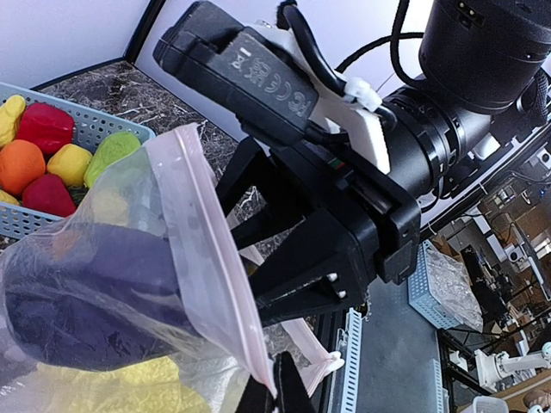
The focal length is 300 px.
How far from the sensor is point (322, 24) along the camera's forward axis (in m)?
0.590

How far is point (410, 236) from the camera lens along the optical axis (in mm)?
107

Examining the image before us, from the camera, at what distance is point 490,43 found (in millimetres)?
75

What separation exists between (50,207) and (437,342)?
98.6 cm

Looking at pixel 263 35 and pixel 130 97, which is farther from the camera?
pixel 130 97

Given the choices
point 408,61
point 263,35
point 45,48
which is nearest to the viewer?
point 263,35

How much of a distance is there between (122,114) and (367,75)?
553 millimetres

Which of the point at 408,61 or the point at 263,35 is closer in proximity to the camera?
the point at 263,35

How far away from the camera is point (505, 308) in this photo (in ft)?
9.379

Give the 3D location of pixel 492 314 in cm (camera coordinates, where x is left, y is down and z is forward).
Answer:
(-291.3, 138.9, 289.8)

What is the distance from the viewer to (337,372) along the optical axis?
18.18 inches

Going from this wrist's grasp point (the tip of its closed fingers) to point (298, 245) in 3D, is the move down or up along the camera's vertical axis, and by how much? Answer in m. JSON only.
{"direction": "up", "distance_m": 0.039}

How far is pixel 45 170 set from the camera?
12.41 inches

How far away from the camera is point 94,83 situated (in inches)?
21.16

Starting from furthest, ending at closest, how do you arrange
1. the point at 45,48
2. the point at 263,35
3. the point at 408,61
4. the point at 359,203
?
the point at 408,61 > the point at 45,48 > the point at 359,203 > the point at 263,35

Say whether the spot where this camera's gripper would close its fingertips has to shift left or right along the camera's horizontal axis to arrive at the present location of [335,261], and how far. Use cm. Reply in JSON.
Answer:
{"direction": "right", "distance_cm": 2.2}

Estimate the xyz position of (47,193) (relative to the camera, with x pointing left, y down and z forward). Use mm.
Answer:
(257, -17, 278)

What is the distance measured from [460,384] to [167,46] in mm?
1066

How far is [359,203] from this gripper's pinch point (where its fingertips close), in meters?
0.069

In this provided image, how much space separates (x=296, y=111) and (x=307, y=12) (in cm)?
65.4

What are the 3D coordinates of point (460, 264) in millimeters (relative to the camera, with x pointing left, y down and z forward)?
(-740, 219, 959)

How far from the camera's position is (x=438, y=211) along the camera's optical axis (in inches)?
30.83

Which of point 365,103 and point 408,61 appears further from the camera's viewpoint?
point 408,61

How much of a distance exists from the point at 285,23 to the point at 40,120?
15.85 inches

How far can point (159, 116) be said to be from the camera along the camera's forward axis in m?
0.610

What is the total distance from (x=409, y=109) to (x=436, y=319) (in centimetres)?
84.8

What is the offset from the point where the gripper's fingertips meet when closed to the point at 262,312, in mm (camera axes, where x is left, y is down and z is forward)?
(5, -4, 43)
